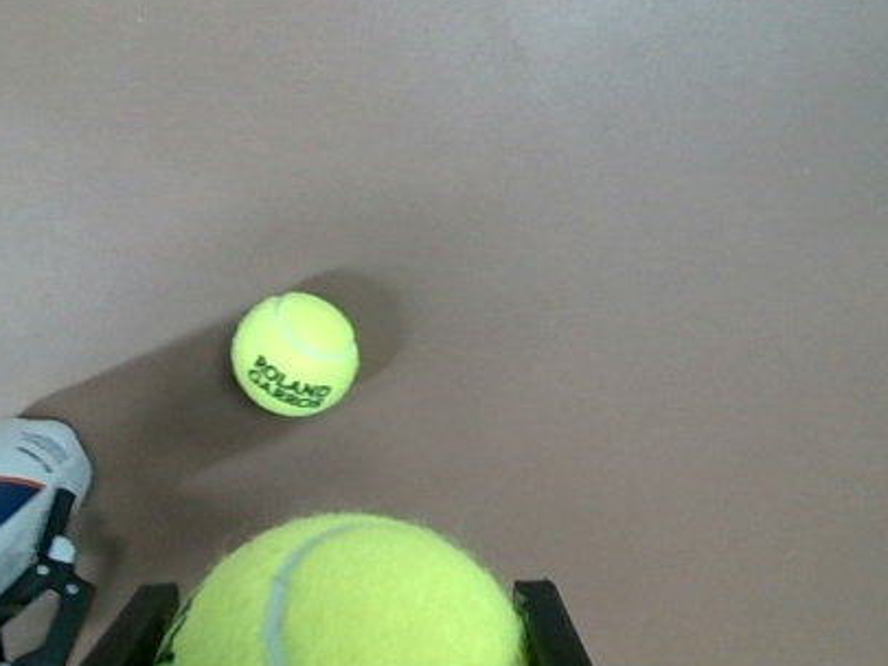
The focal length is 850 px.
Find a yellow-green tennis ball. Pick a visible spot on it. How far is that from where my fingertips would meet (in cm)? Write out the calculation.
Where the fingertips would meet: pixel (345, 614), depth ≈ 16.4 cm
Yellow-green tennis ball: pixel (297, 345), depth ≈ 44.3 cm
Forward = object depth - fingertip depth = 44.3 - 16.4 = 27.9 cm
Right of the fingertips ≈ -4.4 cm
Down from the fingertips ≈ -3.9 cm
Distance = √(forward² + right² + down²) = √(27.9² + (-4.4)² + (-3.9)²) = 28.5 cm
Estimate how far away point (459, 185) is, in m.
0.477
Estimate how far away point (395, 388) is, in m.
0.507
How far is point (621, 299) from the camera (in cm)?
48.8
